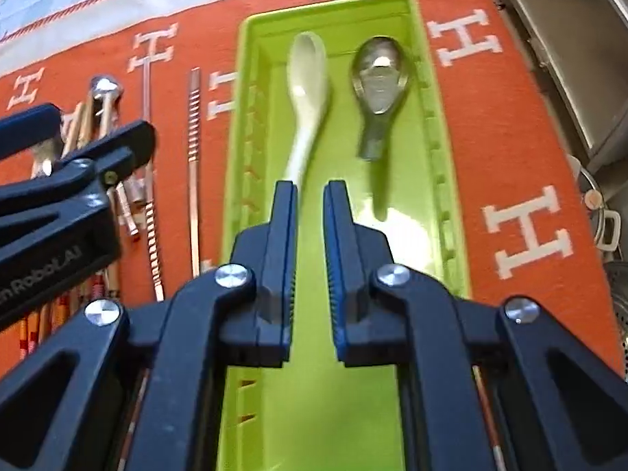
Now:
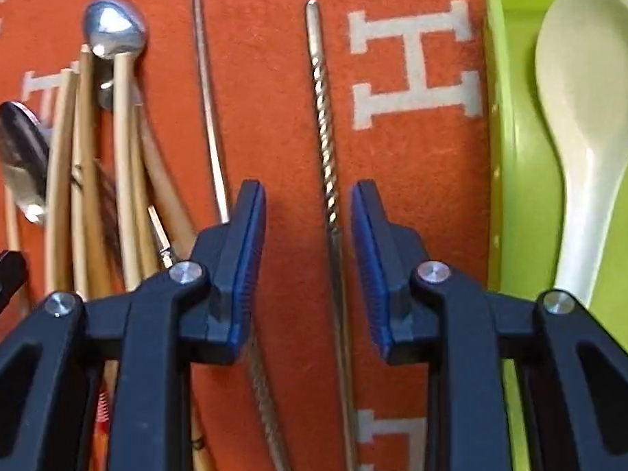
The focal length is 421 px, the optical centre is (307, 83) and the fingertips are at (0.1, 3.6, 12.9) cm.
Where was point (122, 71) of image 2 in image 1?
[107, 106]
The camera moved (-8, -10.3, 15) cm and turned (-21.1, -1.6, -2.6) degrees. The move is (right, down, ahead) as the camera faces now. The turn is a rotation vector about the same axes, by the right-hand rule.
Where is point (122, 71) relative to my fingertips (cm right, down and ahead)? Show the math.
Match in image 1: (107, 106)
Lens distortion: large, but it mostly cancels out here
Without the rotation = (107, 106) rotated by (21.1, 1.6, 2.6) degrees = (114, -62)
Disparity in y = -62 - 71 = -133 px
Pixels from centre = -62 - 83 = -145 px
Depth = (focal length * move down - pixels from centre * move ahead) / disparity = (421 * (-10.3) - (-145) * 15) / (-133) = (-4336.3 - (-2175)) / (-133) = -2161.3 / (-133) = 16.3 cm
Right of the camera: about -7.7 cm
Down from the camera: about -0.5 cm
Offset = (right, down, depth) - fingertips = (-7.7, -0.5, 16.3) - (0.1, 3.6, 12.9) = (-7.8, -4.1, 3.4) cm
If I closed now, would that point be between the fingertips? no
